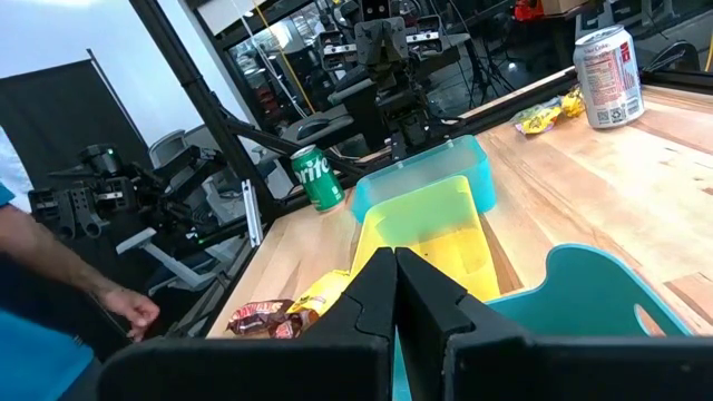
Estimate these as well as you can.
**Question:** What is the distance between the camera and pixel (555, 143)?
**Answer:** 535 mm

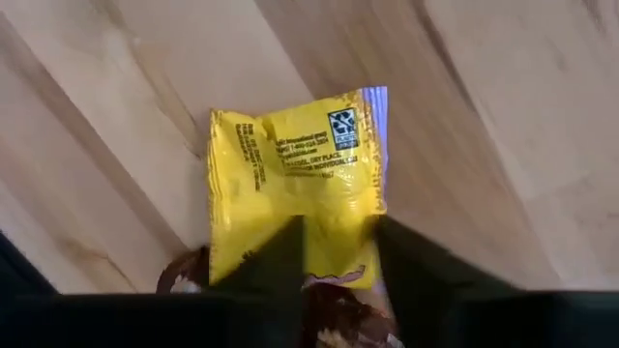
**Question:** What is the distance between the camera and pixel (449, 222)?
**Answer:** 115 mm

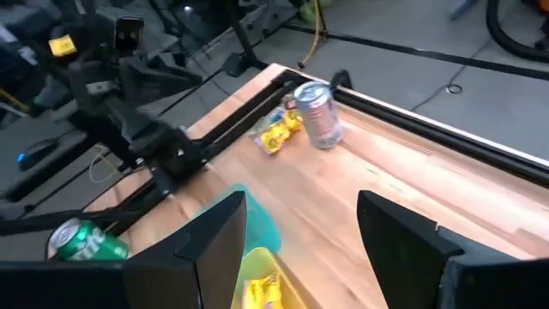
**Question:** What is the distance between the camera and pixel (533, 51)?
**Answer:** 1602 mm

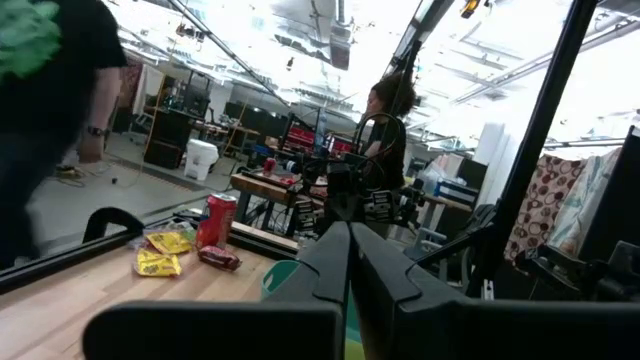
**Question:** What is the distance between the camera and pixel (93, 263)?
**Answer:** 506 mm

